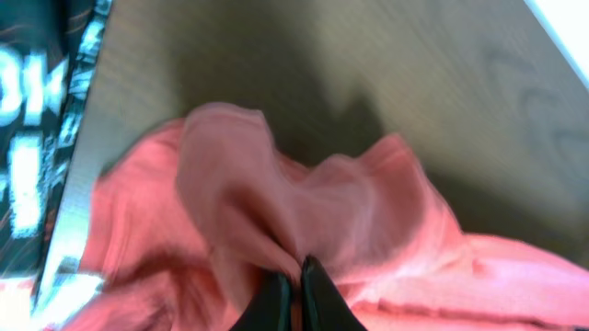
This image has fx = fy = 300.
<question>Find the depth of pixel x=10, y=122.</question>
<answer>Pixel x=10, y=122 sits about 15.4 cm away.</answer>
<question>Range to pixel x=287, y=106?</question>
<answer>Pixel x=287, y=106 sits about 24.6 cm away.</answer>
<question>distance camera pixel x=257, y=97</question>
<answer>It's 23.4 cm away.</answer>
<question>In this picture, how far from the camera is pixel x=90, y=48?</question>
<answer>Around 18.0 cm.</answer>
